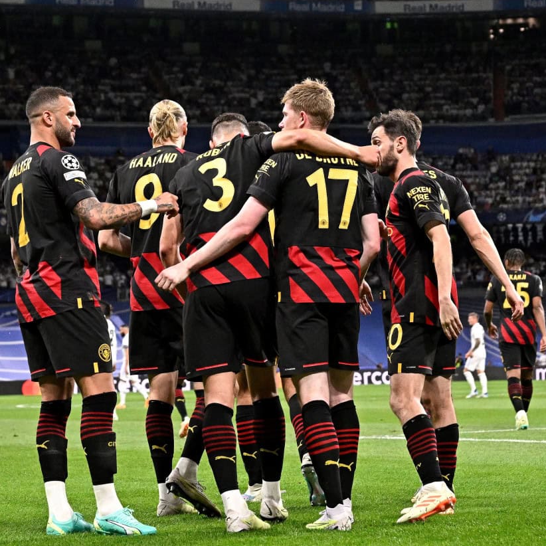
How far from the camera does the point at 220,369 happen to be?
1079 centimetres

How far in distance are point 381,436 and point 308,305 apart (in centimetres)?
1425

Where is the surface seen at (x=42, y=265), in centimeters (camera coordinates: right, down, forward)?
(-135, -4, 1107)

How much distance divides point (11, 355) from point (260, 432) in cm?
5879

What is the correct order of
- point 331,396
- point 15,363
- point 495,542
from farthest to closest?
point 15,363, point 331,396, point 495,542

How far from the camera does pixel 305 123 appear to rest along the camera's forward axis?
11.3 meters

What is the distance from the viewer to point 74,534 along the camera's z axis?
10912mm

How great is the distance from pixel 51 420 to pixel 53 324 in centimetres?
77

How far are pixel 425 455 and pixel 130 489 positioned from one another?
14.5 ft

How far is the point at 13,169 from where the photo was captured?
11783 millimetres

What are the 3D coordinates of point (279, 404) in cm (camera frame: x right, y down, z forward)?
(4, 83, 1202)

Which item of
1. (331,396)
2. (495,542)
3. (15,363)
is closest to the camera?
(495,542)

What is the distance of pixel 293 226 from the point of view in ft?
36.2

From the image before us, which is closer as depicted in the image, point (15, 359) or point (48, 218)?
point (48, 218)

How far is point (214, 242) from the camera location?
1076 cm

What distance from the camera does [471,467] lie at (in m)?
17.2

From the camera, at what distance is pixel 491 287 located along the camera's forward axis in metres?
29.0

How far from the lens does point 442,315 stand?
1142cm

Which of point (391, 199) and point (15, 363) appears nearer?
point (391, 199)

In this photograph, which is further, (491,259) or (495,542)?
(491,259)

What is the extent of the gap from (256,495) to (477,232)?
8.53 feet

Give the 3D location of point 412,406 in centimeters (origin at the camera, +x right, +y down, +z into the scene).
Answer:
(87, 83, 1170)

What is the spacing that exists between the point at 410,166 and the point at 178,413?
25212mm
